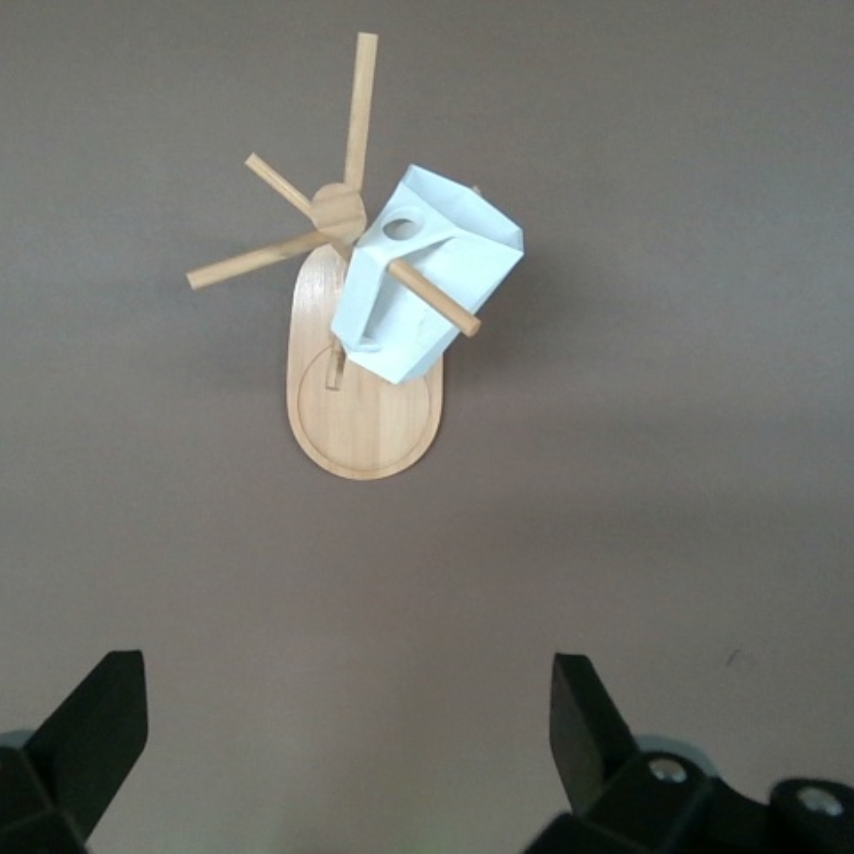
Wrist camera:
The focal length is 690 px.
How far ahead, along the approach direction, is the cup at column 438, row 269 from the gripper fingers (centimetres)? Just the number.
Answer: 21.3
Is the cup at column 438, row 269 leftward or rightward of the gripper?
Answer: right
